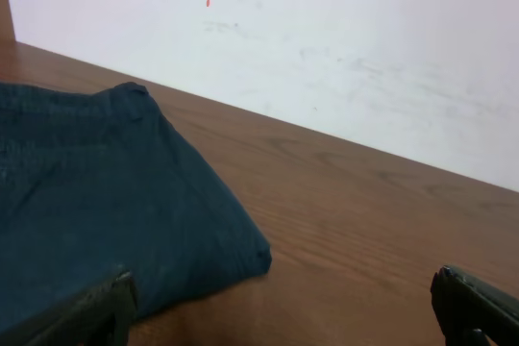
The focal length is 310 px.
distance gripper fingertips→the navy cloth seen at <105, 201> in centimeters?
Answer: 21.8
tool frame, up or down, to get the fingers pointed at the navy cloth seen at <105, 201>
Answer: down
